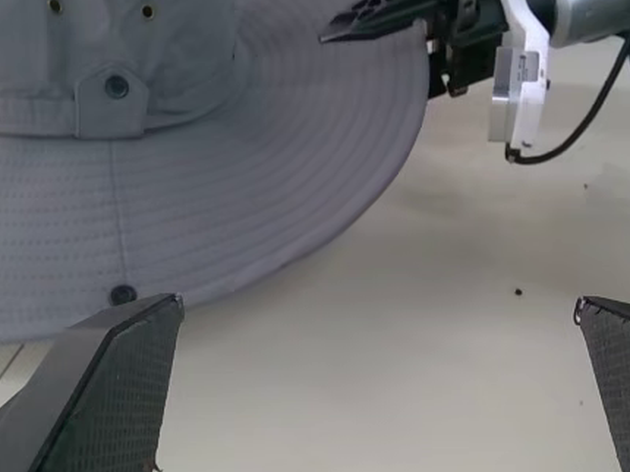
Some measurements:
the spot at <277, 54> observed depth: 33.8 centimetres
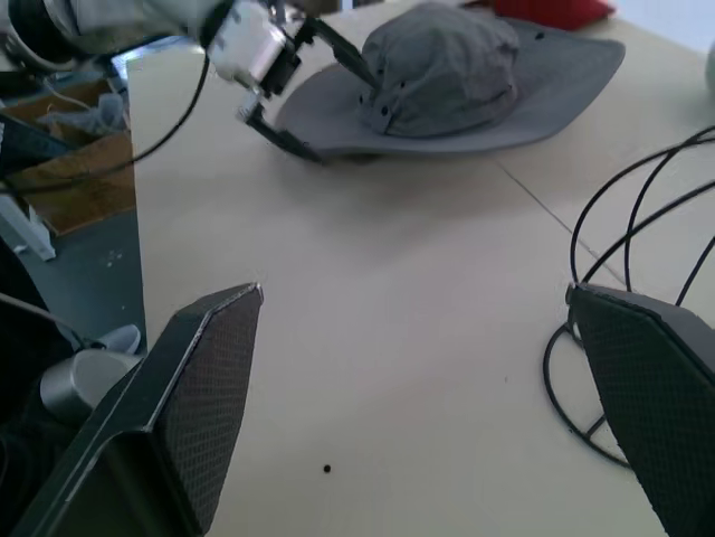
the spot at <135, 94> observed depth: 63.3 centimetres
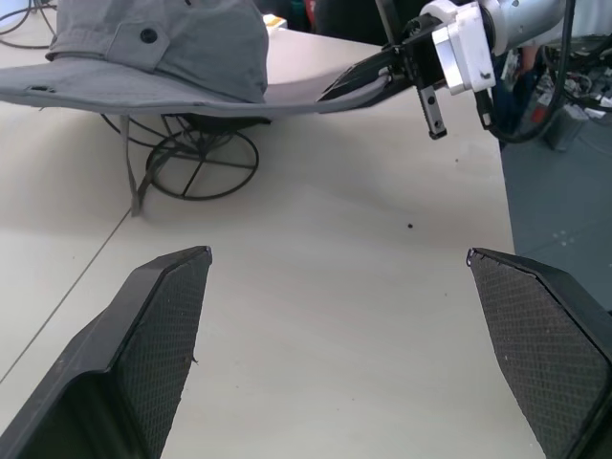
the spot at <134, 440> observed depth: 6.3 centimetres
